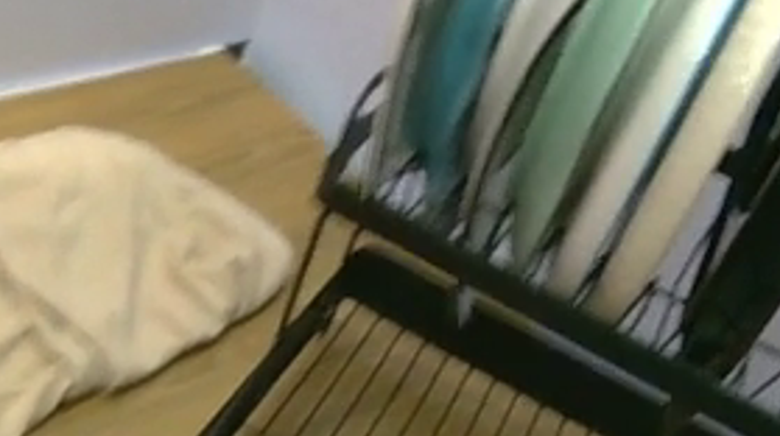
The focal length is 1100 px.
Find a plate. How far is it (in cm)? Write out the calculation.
Pixel: (700, 6)
Opposite edges: (631, 59), (693, 91)
Apparent size = √((693 − 631)² + (91 − 59)²) = 70 px
Physical size ≈ 2.6 cm
Distance = focal length × physical size ÷ apparent size = 1100 × 2.6 ÷ 70 = 40.9 cm
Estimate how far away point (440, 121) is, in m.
0.428
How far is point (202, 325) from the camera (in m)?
0.708
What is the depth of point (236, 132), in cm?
89.7
